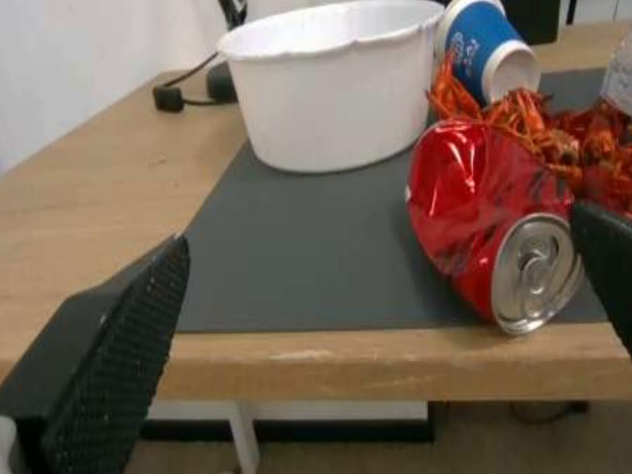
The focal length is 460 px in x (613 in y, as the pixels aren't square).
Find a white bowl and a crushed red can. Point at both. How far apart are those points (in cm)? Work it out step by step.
White bowl: at (333, 78), depth ~ 37.5 cm
Crushed red can: at (524, 278), depth ~ 22.3 cm
Gap across the image ~ 13.8 cm
Depth gap = 37.5 - 22.3 = 15.2 cm
Total distance = sqrt(gap across the image**2 + depth gap**2) = sqrt(13.8**2 + 15.2**2) = 20.5 cm
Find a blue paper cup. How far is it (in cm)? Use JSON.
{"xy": [496, 64], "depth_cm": 45.1}
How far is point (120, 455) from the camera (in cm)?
8.4
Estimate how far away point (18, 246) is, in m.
0.394
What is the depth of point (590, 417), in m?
1.156
